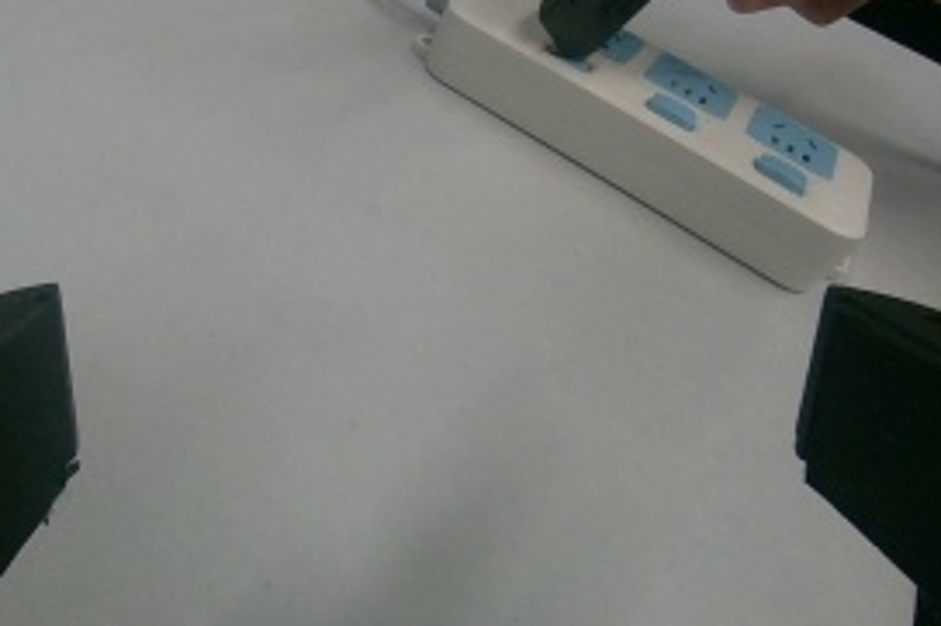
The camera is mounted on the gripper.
Input: Okay, and how long is the power strip? I need it in centimeters.
Output: 16.3 cm.
